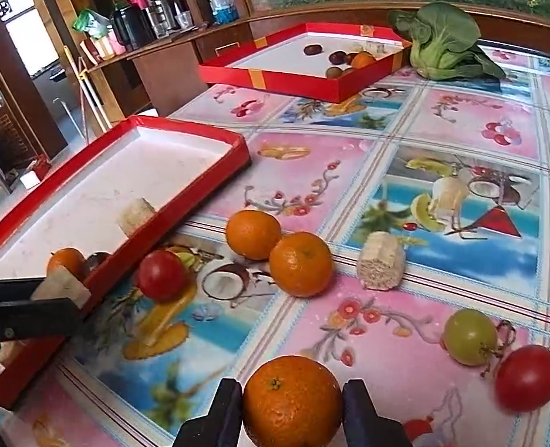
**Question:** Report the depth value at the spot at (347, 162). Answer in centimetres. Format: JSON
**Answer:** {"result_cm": 29.4}

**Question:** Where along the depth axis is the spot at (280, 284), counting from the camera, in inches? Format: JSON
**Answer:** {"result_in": 7.6}

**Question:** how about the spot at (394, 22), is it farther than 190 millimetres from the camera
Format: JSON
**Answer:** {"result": true}

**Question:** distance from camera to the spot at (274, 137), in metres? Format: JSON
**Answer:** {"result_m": 0.357}

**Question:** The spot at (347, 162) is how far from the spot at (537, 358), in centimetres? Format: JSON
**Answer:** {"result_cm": 21.4}

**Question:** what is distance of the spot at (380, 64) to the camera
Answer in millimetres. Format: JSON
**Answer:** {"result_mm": 413}

